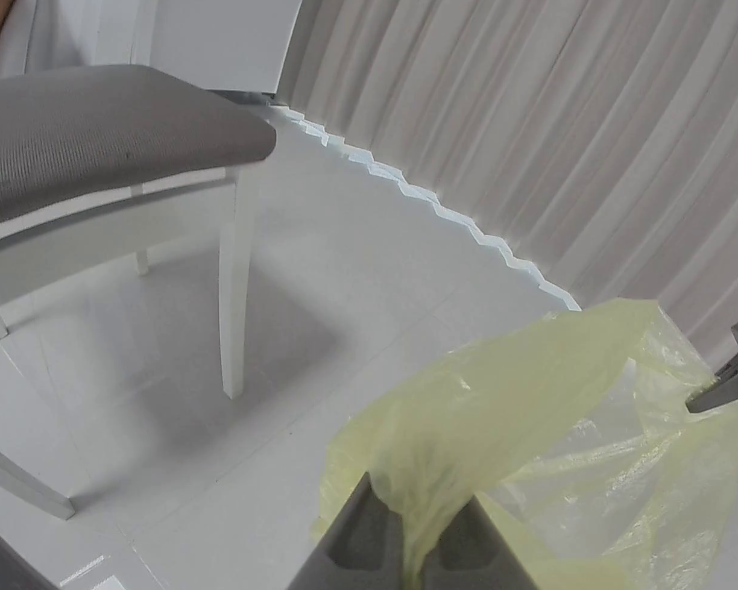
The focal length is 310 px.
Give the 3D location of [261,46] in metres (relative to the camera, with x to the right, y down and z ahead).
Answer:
(-0.695, -1.500, 1.546)

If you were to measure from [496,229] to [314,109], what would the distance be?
1.298 m

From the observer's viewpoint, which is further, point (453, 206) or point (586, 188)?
point (453, 206)

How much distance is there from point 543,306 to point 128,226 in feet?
4.136

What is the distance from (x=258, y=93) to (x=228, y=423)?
6.827ft

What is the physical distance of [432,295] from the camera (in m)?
0.913

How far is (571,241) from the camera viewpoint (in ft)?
3.679

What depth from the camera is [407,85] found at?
132.1 cm

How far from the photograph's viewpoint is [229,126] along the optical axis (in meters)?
0.219

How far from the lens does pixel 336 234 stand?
99.6 centimetres

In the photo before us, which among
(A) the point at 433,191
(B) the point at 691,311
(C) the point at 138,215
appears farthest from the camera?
(A) the point at 433,191

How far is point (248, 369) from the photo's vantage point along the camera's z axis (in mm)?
564

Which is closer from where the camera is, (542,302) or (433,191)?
(542,302)

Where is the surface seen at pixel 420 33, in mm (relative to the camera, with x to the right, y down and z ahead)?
(218, -1266, 1206)

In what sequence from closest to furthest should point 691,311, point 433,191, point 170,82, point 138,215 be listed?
point 138,215 < point 170,82 < point 691,311 < point 433,191

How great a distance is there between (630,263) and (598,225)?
0.676 feet

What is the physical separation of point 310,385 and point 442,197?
1.159 metres

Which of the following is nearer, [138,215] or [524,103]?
[138,215]

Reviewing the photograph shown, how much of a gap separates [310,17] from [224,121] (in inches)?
79.72

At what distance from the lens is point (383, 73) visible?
1.372m

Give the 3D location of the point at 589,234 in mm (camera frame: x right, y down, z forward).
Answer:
(882, -243, 1050)

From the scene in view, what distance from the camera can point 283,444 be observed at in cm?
48.4

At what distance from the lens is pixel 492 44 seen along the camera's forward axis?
3.414ft
